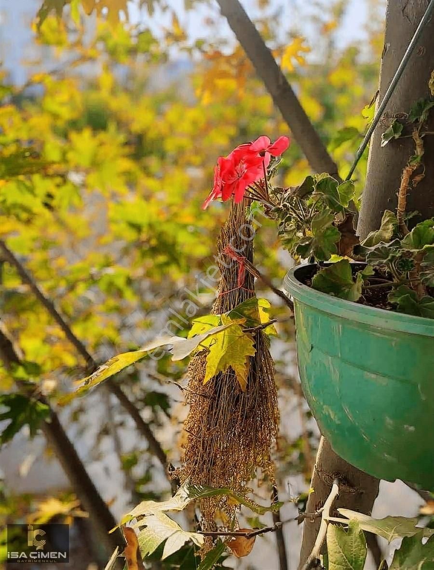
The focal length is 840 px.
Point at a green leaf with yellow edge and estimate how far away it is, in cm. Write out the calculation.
Location: (138, 355)
Endpoints: (58, 401), (232, 322)
Size in the image = √((232 − 58)² + (401 − 322)²) = 191 px
Real size ≈ 15.4 cm
Distance from the camera = focal length × real size ÷ size in the image = 840 × 15.4 ÷ 191 = 67.7 cm
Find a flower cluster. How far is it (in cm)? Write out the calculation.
Location: (244, 168)
Endpoints: (203, 205), (284, 136)
Size in the image = √((284 − 203)² + (205 − 136)²) = 106 px
Real size ≈ 8.2 cm
Distance from the camera = focal length × real size ÷ size in the image = 840 × 8.2 ÷ 106 = 65.0 cm
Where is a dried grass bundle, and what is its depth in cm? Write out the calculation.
Location: (223, 401)
Endpoints: (212, 529), (241, 203)
Size in the image = √((241 − 212)² + (529 − 203)²) = 327 px
Real size ≈ 29.3 cm
Distance from the camera = focal length × real size ÷ size in the image = 840 × 29.3 ÷ 327 = 75.3 cm
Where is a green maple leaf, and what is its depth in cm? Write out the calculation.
Location: (229, 352)
Endpoints: (230, 319), (241, 389)
Size in the image = √((241 − 230)² + (389 − 319)²) = 71 px
Real size ≈ 5.8 cm
Distance from the camera = focal length × real size ÷ size in the image = 840 × 5.8 ÷ 71 = 68.6 cm
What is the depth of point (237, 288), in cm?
74.0
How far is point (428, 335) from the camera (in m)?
0.525
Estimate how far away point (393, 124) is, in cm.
66.7
